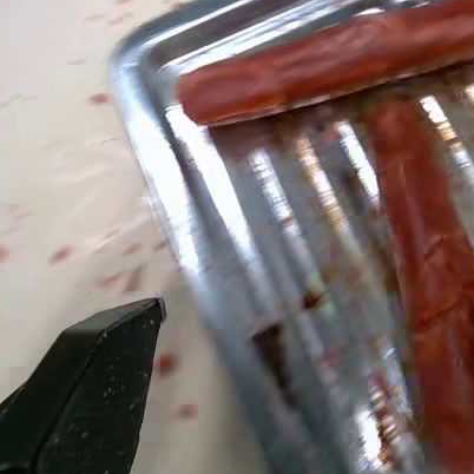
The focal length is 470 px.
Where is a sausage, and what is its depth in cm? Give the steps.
Pixel: (367, 51)
Opposite edges: (345, 23), (363, 87)
Span in pixels = sqrt((363 - 345)^2 + (87 - 23)^2) = 66 px
True span: about 1.7 cm
Distance = focal length * true span / span in pixels = 470 * 1.7 / 66 = 12.1 cm
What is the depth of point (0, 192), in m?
0.126
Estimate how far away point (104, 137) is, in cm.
12.7
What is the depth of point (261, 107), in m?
0.120
